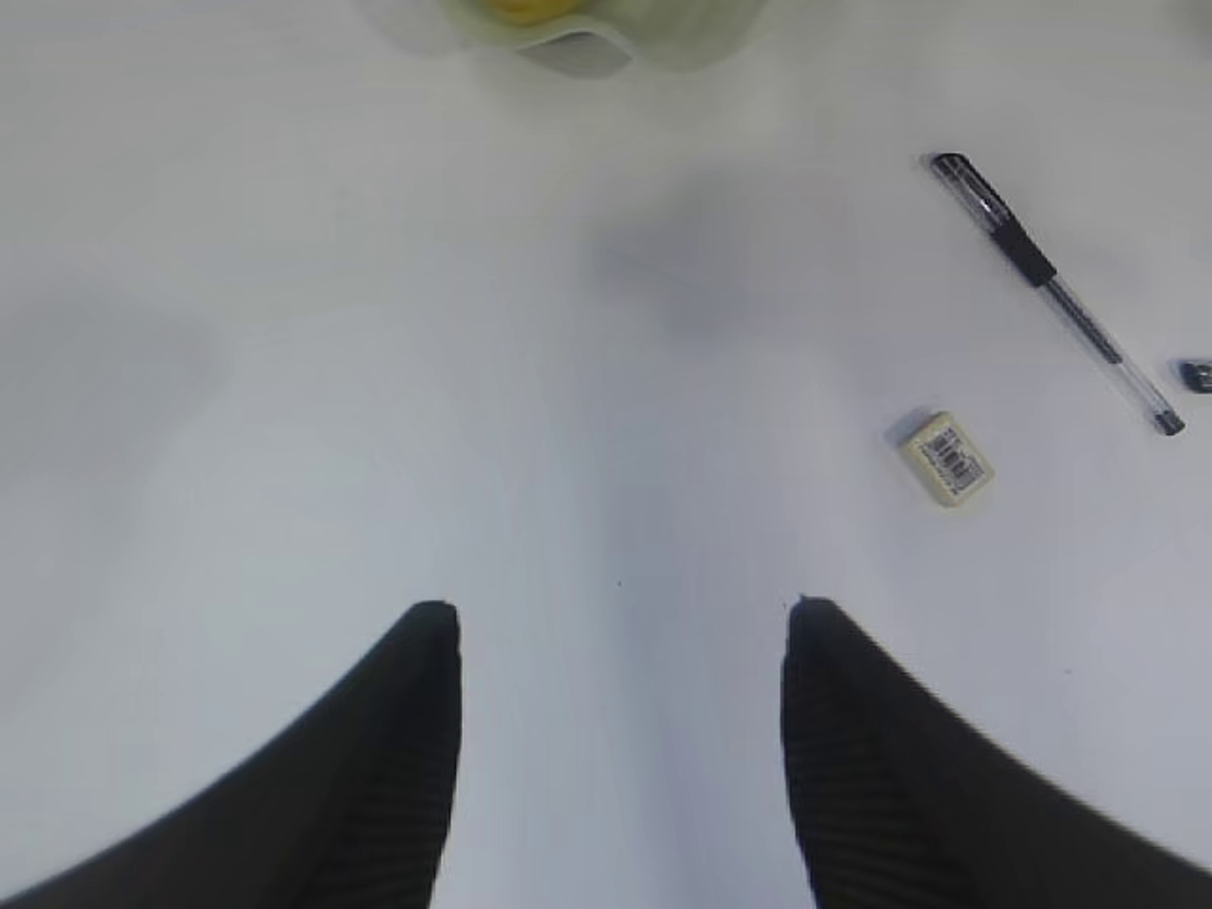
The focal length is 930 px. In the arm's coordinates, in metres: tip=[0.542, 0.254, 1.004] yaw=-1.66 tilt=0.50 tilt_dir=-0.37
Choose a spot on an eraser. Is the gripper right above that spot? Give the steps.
Eraser: pixel (945, 461)
Where the gripper would land: (520, 576)
Gap right in the picture ~ 0.162 m
Gap up in the picture ~ 0.047 m
Picture right, in the arm's axes = (cos(yaw), sin(yaw)) = (cos(-1.66), sin(-1.66)) = (-0.089, -0.996)
Picture up, in the arm's axes = (-sin(yaw), cos(yaw)) = (0.996, -0.089)
Move = gap right * picture right + gap up * picture up = 0.162 * (-0.089, -0.996) + 0.047 * (0.996, -0.089) = (0.032, -0.166) m
Goal = tip + move = (0.542, 0.254) + (0.032, -0.166) = (0.574, 0.088) m
Length of the move = sqrt(0.032**2 + (-0.166)**2) = 0.169 m
Lined up (within 0.02 m)? 0.169 >= 0.02, so no
